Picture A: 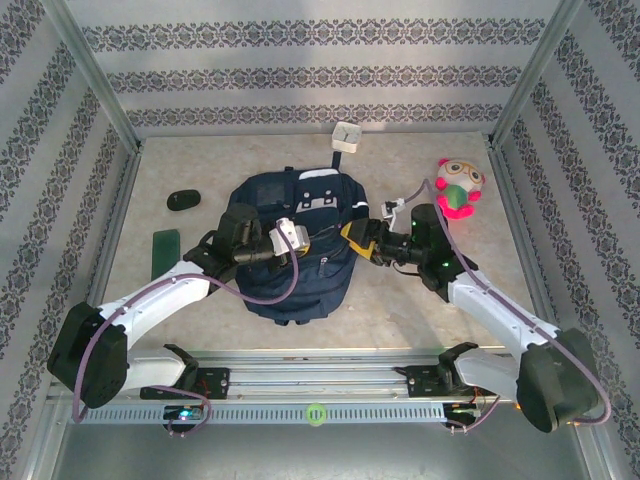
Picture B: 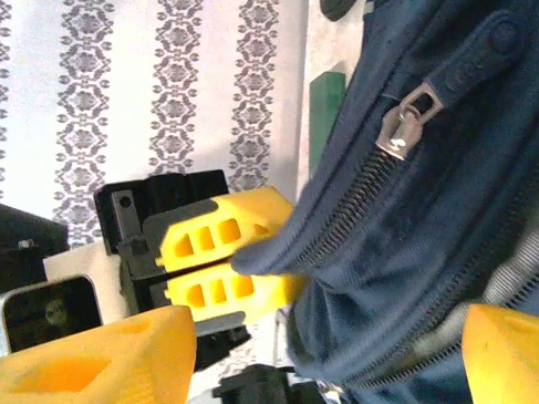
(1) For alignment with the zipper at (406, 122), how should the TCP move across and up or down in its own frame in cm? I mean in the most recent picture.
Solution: right 2.0 cm / up 3.4 cm
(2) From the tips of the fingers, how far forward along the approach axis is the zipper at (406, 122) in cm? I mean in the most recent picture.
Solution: 3.4 cm
